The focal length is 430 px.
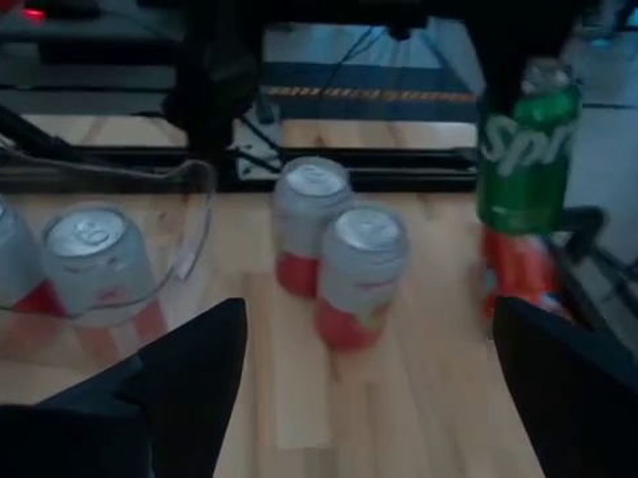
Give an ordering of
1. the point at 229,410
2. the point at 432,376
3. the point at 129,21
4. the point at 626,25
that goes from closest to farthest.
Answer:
the point at 229,410 < the point at 432,376 < the point at 129,21 < the point at 626,25

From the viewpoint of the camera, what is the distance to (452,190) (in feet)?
1.839

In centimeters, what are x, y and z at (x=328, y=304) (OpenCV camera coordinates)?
(0.8, 5.2, 34.4)

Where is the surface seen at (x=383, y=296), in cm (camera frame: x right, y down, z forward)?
(4.9, 4.4, 33.0)

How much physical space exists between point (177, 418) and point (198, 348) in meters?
0.012

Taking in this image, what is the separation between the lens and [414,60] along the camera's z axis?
318.4 centimetres

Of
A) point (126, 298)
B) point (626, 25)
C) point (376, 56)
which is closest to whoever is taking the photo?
point (126, 298)

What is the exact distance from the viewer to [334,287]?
1.083 feet

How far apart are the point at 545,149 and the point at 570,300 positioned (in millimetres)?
214

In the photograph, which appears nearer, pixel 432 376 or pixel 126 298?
pixel 126 298

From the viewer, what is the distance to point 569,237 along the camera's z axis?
500mm

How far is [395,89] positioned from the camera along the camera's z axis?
2807 mm

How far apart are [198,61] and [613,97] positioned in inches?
129.60

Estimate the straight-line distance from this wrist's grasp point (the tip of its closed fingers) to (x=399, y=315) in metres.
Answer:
0.316

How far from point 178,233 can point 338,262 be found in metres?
0.234

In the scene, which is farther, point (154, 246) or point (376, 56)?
point (376, 56)

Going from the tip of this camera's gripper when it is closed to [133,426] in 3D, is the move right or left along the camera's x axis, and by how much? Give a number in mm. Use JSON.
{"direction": "left", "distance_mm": 35}

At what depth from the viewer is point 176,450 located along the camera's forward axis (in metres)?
0.068

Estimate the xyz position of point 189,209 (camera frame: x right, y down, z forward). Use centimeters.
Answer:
(-15.2, -3.5, 50.6)

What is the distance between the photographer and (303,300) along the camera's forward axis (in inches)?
16.46

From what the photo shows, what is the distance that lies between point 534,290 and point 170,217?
0.383 m

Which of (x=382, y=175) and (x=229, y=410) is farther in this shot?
(x=382, y=175)

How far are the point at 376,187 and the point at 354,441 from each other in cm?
31.5

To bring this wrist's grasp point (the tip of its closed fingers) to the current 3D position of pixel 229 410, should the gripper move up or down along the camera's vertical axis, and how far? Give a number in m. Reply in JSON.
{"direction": "down", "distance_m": 0.018}

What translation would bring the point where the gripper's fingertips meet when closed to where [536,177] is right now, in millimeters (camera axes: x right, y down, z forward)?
(139, -62, 188)

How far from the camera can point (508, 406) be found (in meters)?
0.352

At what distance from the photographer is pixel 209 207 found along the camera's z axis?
506 mm
